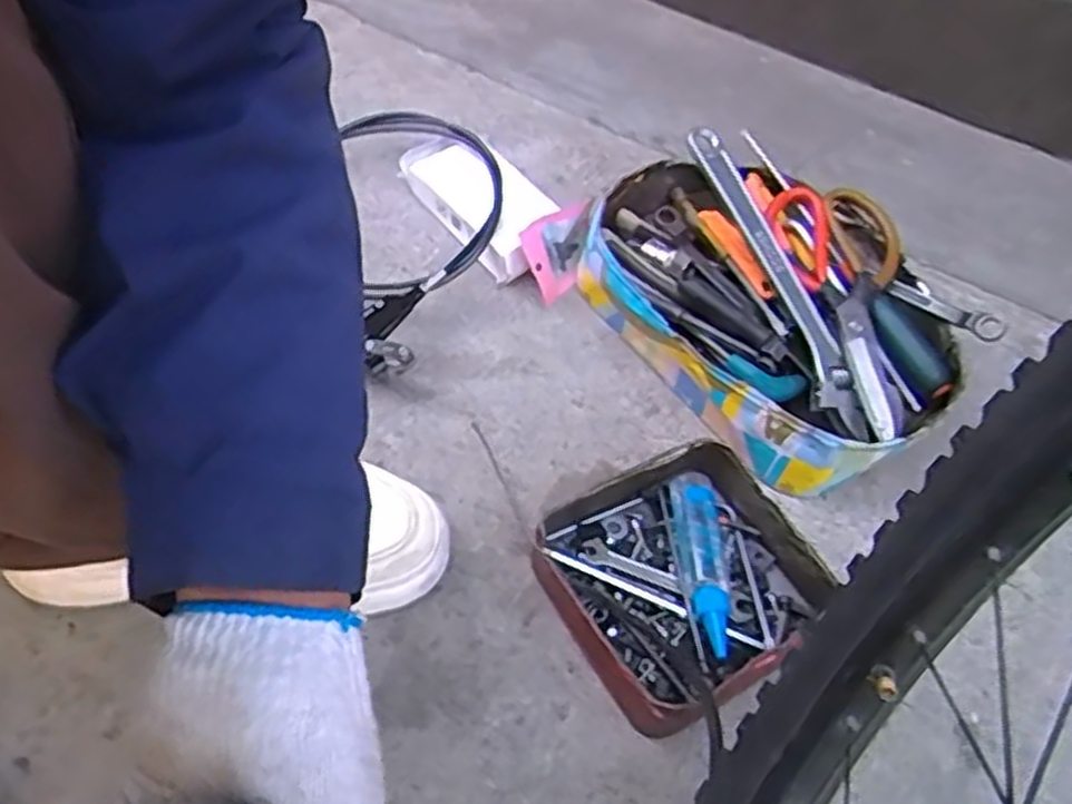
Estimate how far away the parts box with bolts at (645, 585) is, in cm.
59.7
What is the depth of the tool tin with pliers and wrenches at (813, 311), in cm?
72.4
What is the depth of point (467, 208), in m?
0.77
